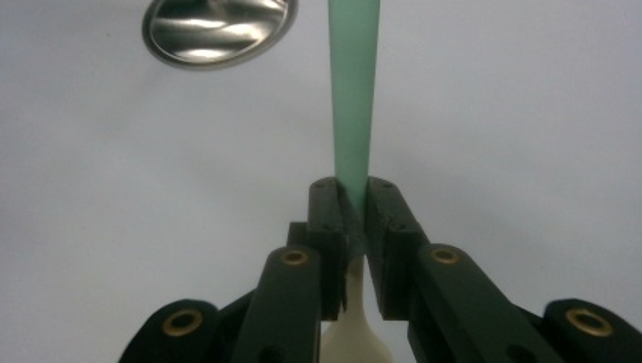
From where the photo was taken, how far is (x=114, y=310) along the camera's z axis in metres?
0.200

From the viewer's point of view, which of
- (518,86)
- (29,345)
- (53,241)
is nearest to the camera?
(29,345)

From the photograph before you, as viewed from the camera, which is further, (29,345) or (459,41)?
(459,41)

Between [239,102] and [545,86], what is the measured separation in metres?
0.240

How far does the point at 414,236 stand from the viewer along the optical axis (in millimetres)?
76

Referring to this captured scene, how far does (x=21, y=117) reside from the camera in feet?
0.887

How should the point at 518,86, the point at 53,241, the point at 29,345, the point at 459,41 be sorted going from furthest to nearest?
the point at 459,41
the point at 518,86
the point at 53,241
the point at 29,345

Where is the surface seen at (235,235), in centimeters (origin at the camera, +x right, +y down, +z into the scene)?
(-5.6, 3.5, 21.5)

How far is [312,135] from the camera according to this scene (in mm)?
246

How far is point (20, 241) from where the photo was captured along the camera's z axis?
0.734 ft

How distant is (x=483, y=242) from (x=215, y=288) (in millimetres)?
168

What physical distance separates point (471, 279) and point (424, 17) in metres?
0.293

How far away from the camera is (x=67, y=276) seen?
211 mm

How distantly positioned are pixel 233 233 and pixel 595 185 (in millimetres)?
241

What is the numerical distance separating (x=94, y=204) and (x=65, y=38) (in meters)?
0.189

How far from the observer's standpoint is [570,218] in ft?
0.678

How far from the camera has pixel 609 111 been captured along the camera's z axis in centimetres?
24.0

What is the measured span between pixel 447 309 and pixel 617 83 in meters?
0.298

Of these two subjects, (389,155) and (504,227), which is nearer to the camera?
(504,227)

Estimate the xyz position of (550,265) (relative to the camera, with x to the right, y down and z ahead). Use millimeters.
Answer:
(137, 50, 194)

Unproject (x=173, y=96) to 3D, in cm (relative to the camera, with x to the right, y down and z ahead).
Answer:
(-12.2, -7.0, 27.1)

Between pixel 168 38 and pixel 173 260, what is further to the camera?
pixel 168 38

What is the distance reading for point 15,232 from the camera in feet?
0.744
